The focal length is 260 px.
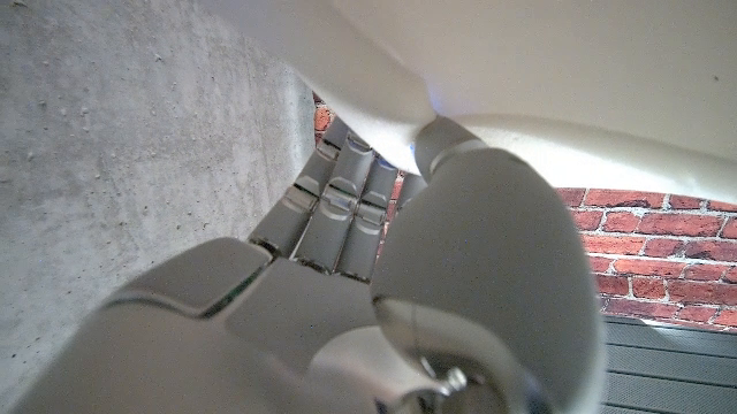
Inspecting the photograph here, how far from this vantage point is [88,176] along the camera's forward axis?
0.324m

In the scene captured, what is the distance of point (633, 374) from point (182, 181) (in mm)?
2094

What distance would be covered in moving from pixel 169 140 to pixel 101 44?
0.432ft

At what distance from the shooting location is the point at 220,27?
20.45 inches

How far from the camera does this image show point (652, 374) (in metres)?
1.364

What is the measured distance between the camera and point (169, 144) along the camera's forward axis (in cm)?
42.7

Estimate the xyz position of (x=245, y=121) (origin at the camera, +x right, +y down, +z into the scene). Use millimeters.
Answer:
(-302, -208, 607)

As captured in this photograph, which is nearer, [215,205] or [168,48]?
[168,48]

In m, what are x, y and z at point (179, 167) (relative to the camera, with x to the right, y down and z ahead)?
(-0.337, -0.079, 0.444)

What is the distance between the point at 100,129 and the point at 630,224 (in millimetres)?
1168

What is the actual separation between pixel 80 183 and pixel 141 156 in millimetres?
82

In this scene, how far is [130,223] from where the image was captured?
373 millimetres

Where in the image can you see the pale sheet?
[380,69]

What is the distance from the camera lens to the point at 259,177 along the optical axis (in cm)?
66.4

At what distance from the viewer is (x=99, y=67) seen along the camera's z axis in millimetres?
330

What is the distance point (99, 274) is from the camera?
33.8 centimetres

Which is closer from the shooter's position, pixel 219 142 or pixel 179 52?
pixel 179 52

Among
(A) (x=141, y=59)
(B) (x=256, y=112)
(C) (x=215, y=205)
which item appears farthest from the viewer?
(B) (x=256, y=112)
